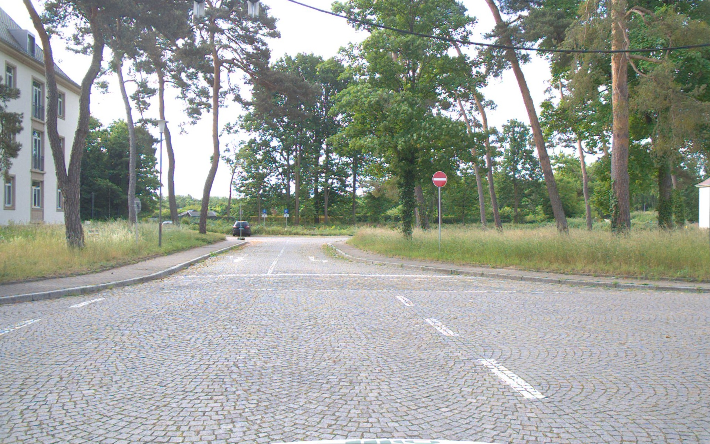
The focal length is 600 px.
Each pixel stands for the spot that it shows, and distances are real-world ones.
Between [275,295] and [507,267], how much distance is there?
1009 cm

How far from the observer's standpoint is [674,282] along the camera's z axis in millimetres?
15983

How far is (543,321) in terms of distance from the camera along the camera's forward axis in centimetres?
935

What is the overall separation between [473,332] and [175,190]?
43.7m

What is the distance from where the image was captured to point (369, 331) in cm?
835

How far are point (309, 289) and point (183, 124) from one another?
36.7 metres

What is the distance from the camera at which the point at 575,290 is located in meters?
14.2

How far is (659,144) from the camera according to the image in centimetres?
1840

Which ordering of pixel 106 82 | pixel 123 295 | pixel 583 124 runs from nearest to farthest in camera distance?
pixel 123 295 → pixel 583 124 → pixel 106 82

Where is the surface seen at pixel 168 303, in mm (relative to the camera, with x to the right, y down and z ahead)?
(-3548, 1488, 11012)

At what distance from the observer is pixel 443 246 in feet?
76.0

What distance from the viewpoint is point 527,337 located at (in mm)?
7968

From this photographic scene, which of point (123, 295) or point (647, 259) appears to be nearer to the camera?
point (123, 295)

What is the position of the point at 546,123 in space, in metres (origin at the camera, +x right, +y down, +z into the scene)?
(9.45, -4.61, 30.38)

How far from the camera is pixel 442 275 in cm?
1790

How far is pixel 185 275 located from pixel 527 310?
425 inches

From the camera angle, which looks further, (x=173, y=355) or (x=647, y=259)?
(x=647, y=259)

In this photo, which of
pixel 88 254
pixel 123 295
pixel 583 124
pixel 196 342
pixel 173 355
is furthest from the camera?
pixel 583 124

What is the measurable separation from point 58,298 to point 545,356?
10.4 metres

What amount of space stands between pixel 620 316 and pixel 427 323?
3.35 m

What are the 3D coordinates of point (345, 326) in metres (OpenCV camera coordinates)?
(-0.22, 1.49, 8.64)

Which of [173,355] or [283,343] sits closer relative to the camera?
[173,355]

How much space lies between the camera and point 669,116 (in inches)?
815
